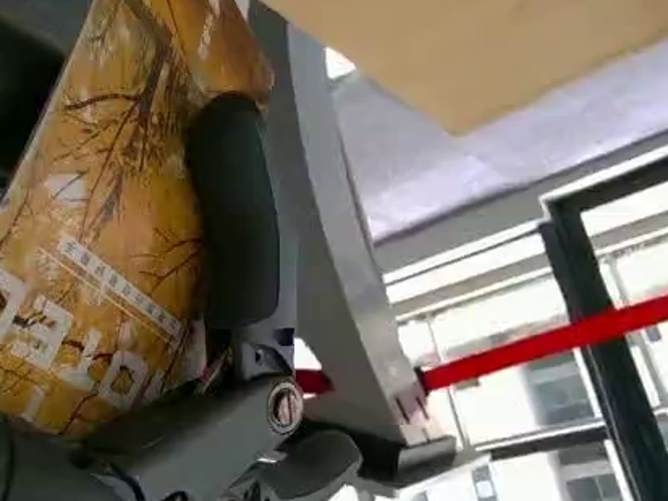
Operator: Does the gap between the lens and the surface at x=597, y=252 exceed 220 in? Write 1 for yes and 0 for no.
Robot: 0
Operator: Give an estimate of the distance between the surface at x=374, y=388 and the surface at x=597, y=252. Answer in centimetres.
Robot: 266.1 cm
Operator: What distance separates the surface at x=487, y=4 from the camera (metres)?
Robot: 0.423 m
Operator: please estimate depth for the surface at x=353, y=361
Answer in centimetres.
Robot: 118.7 cm
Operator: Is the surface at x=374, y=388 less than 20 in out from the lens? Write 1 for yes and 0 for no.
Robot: 0
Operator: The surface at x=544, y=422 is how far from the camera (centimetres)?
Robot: 354.8 cm
